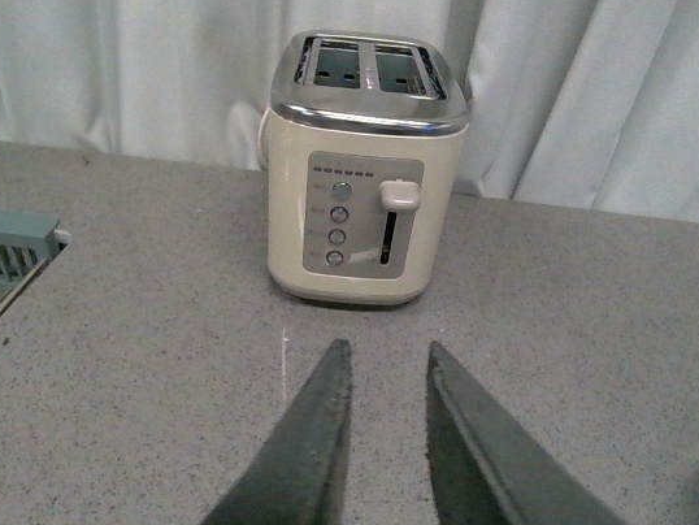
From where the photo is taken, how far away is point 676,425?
1.318ft

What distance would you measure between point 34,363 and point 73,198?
26.3 cm

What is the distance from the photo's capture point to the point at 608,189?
663mm

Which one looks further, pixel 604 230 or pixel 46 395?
pixel 604 230

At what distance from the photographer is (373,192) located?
1.272ft

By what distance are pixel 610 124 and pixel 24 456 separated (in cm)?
64.2

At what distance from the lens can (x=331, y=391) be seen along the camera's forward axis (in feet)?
0.266

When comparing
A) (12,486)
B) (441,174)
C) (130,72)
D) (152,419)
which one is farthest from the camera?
(130,72)

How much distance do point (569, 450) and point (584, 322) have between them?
15.6 cm

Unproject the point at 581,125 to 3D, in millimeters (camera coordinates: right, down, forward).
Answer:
(266, -158, 601)

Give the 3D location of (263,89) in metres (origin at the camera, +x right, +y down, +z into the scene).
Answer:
(-0.104, -0.208, 0.617)

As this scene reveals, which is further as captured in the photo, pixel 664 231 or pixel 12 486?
pixel 664 231

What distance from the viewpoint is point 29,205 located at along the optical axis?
56.6 centimetres

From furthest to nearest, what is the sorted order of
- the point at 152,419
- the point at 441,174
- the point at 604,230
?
1. the point at 604,230
2. the point at 441,174
3. the point at 152,419

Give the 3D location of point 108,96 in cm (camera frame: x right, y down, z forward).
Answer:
(-30.0, -20.6, 63.3)

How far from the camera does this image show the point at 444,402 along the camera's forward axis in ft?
0.273

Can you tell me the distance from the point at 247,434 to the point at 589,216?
52.2 cm

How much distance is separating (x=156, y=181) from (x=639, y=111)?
578mm

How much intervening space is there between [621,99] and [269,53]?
397mm

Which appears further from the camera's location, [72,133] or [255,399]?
[72,133]

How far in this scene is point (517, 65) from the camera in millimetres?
562

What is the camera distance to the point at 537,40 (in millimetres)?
561

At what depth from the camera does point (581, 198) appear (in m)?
0.666
